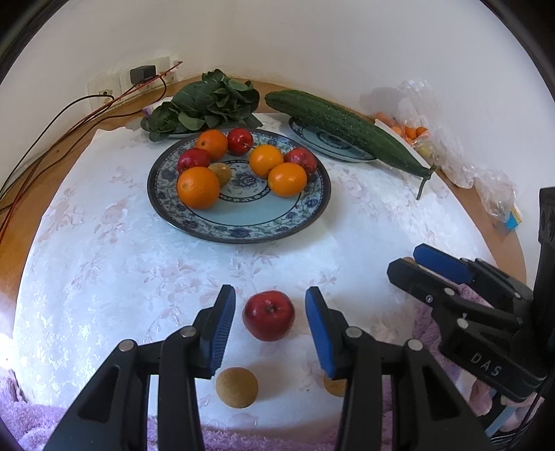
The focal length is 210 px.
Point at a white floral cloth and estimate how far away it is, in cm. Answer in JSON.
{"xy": [104, 264], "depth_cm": 13.4}
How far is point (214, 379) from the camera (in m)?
0.10
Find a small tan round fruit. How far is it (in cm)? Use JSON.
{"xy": [237, 387], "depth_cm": 9.0}
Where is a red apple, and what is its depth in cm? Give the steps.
Pixel: (269, 315)
Edges: (245, 327), (293, 305)
Apparent span = sqrt((293 - 245)^2 + (327 - 305)^2) = 53 px
True span ≈ 2.9 cm
Depth = focal length * true span / apparent span = 210 * 2.9 / 53 = 11.5 cm
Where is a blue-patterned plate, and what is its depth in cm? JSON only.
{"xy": [243, 229], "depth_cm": 16.6}
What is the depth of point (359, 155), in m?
0.28
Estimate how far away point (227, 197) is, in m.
0.19
